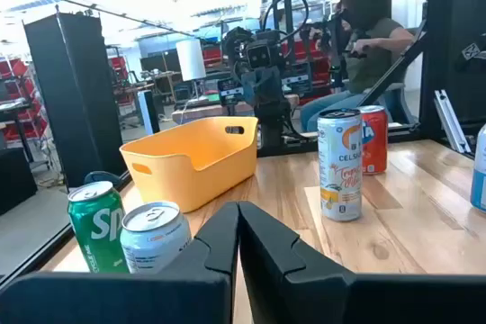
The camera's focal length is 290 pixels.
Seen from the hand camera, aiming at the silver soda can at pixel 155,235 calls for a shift down.
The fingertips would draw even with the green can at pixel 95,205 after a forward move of twenty-one centimetres.
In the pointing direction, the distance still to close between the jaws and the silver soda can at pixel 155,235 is twelve centimetres.
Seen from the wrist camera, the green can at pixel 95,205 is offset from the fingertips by fifteen centimetres to the left.
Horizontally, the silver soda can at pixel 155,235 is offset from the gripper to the left.
